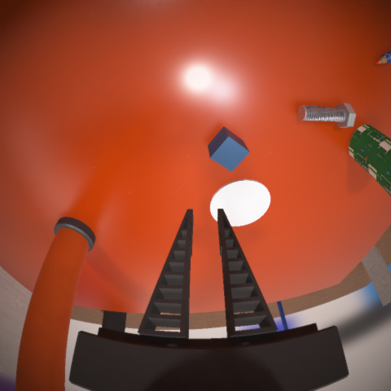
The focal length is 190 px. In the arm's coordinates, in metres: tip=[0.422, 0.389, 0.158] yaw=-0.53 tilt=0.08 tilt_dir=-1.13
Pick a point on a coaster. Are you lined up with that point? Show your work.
Coaster: pixel (241, 201)
Spot straight below the gripper: (198, 152)
Error right in the image ≈ 0.063 m
Error up in the image ≈ -0.086 m
Image right, in the arm's axes = (cos(yaw), sin(yaw)) = (cos(-0.53), sin(-0.53)) = (0.863, -0.506)
Image up, in the arm's axes = (-sin(yaw), cos(yaw)) = (0.506, 0.863)
Move = error right * image right + error up * image up = 0.063 * (0.863, -0.506) + (-0.086) * (0.506, 0.863) = (0.011, -0.106) m
New position = tip + move = (0.422, 0.389) + (0.011, -0.106) = (0.433, 0.283) m
Length of the move = sqrt(0.011^2 + (-0.106)^2) = 0.107 m
Lined up (within 0.02 m)? 0.107 >= 0.02, so no
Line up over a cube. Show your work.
Cube: pixel (227, 149)
Spot straight below the gripper: (198, 152)
Error right in the image ≈ 0.031 m
Error up in the image ≈ 0.019 m
Image right, in the arm's axes = (cos(yaw), sin(yaw)) = (cos(-0.53), sin(-0.53)) = (0.863, -0.506)
Image up, in the arm's axes = (-sin(yaw), cos(yaw)) = (0.506, 0.863)
Move = error right * image right + error up * image up = 0.031 * (0.863, -0.506) + 0.019 * (0.506, 0.863) = (0.036, 0.001) m
New position = tip + move = (0.422, 0.389) + (0.036, 0.001) = (0.458, 0.390) m
Length of the move = sqrt(0.036^2 + 0.001^2) = 0.036 m
Lined up before the move (within 0.02 m)? 0.036 >= 0.02, so no
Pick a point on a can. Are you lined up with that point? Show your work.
Can: pixel (386, 162)
Spot straight below the gripper: (198, 152)
Error right in the image ≈ 0.236 m
Error up in the image ≈ 0.035 m (measured parallel to the ground, though from here the point appears below the landing spot)
Image right, in the arm's axes = (cos(yaw), sin(yaw)) = (cos(-0.53), sin(-0.53)) = (0.863, -0.506)
Image up, in the arm's axes = (-sin(yaw), cos(yaw)) = (0.506, 0.863)
Move = error right * image right + error up * image up = 0.236 * (0.863, -0.506) + 0.035 * (0.506, 0.863) = (0.221, -0.089) m
New position = tip + move = (0.422, 0.389) + (0.221, -0.089) = (0.643, 0.300) m
Length of the move = sqrt(0.221^2 + (-0.089)^2) = 0.238 m
Lined up (within 0.02 m)? 0.238 >= 0.02, so no
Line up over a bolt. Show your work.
Bolt: pixel (329, 114)
Spot straight below the gripper: (198, 152)
Error right in the image ≈ 0.162 m
Error up in the image ≈ 0.066 m
Image right, in the arm's axes = (cos(yaw), sin(yaw)) = (cos(-0.53), sin(-0.53)) = (0.863, -0.506)
Image up, in the arm's axes = (-sin(yaw), cos(yaw)) = (0.506, 0.863)
Move = error right * image right + error up * image up = 0.162 * (0.863, -0.506) + 0.066 * (0.506, 0.863) = (0.173, -0.025) m
New position = tip + move = (0.422, 0.389) + (0.173, -0.025) = (0.595, 0.364) m
Length of the move = sqrt(0.173^2 + (-0.025)^2) = 0.175 m
Lined up before the move (within 0.02 m)? 0.175 >= 0.02, so no
